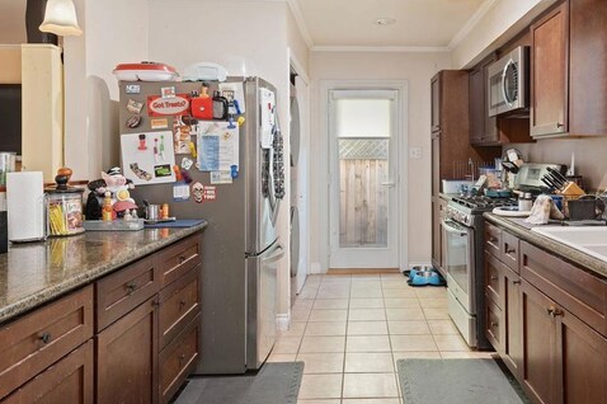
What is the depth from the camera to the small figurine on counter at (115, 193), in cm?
250.6
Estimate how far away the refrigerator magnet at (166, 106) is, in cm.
264.3
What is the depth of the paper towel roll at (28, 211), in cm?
202.3
